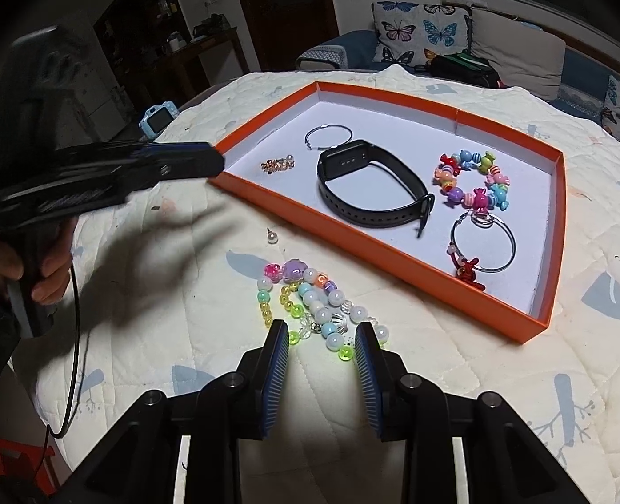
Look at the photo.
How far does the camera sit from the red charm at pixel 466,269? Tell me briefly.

Estimated at 5.7 inches.

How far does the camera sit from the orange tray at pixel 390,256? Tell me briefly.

Estimated at 5.7 inches.

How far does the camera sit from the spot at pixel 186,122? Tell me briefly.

Estimated at 16.5 inches.

